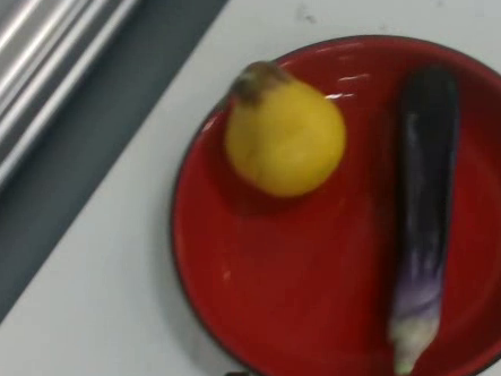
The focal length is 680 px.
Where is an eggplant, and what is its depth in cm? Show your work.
Location: (424, 213)
Edge pixels: (417, 361), (431, 65)
Apparent size = sqrt((431 - 417)**2 + (361 - 65)**2) = 296 px
Actual size ~ 18.7 cm
Distance from the camera = focal length * actual size / apparent size = 680 * 18.7 / 296 = 43.0 cm
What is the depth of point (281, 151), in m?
0.414
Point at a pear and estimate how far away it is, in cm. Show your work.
Location: (285, 135)
Edge pixels: (229, 104), (336, 169)
Apparent size = sqrt((336 - 229)**2 + (169 - 104)**2) = 125 px
Actual size ~ 7.8 cm
Distance from the camera = focal length * actual size / apparent size = 680 * 7.8 / 125 = 42.4 cm
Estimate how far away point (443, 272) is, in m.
0.402
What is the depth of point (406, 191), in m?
0.415
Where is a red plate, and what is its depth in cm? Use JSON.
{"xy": [296, 293], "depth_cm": 43.4}
